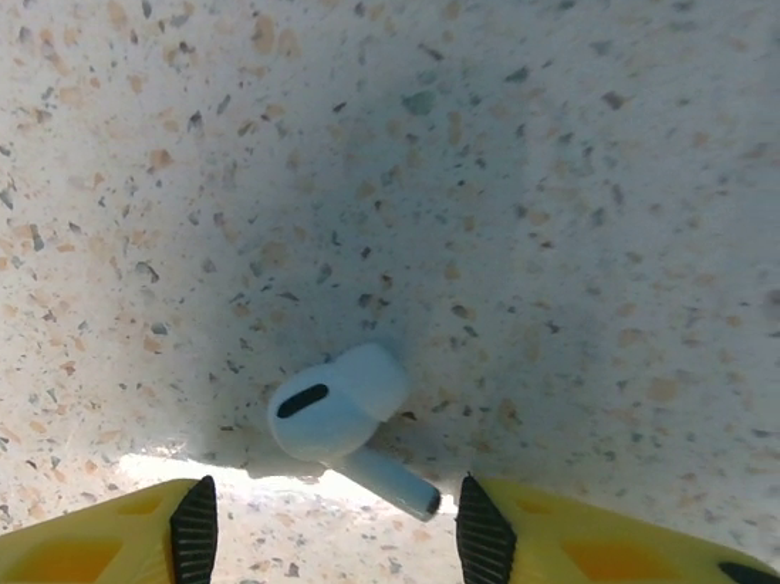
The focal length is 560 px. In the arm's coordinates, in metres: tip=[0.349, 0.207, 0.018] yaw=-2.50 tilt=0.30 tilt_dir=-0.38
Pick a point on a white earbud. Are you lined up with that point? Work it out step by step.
White earbud: at (327, 411)
Spot straight below the gripper: (342, 482)
Offset right in the picture: about -0.001 m
Offset up in the picture: about 0.017 m
Picture right, in the arm's axes = (cos(yaw), sin(yaw)) = (cos(-2.50), sin(-2.50)) = (-0.801, -0.598)
Picture up, in the arm's axes = (-sin(yaw), cos(yaw)) = (0.598, -0.801)
Move = offset right * picture right + offset up * picture up = -0.001 * (-0.801, -0.598) + 0.017 * (0.598, -0.801) = (0.011, -0.013) m
Goal = tip + move = (0.349, 0.207) + (0.011, -0.013) = (0.360, 0.194) m
Length of the move = sqrt(0.011^2 + (-0.013)^2) = 0.017 m
Lined up (within 0.02 m)? 0.017 < 0.02, so yes
